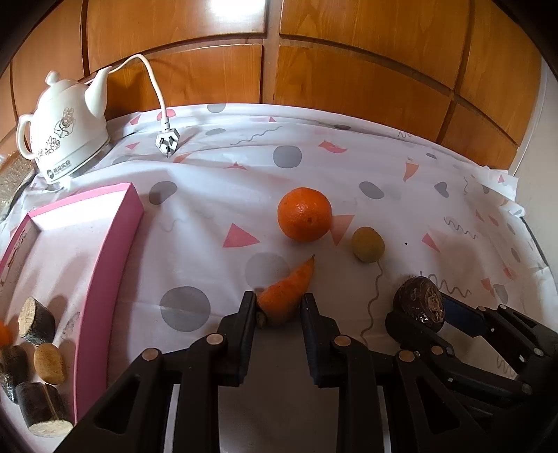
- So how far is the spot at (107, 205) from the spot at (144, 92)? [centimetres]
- Roughly 28.9 cm
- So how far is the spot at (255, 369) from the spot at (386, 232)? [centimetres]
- Roughly 15.6 cm
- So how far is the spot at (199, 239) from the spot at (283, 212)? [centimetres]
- Roughly 6.2 cm
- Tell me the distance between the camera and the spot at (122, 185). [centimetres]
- Roughly 13.4 cm
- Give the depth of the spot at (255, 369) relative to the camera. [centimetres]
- Roughly 9.6 cm
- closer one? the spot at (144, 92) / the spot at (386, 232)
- The spot at (386, 232)
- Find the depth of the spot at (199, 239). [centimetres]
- Roughly 14.7 cm
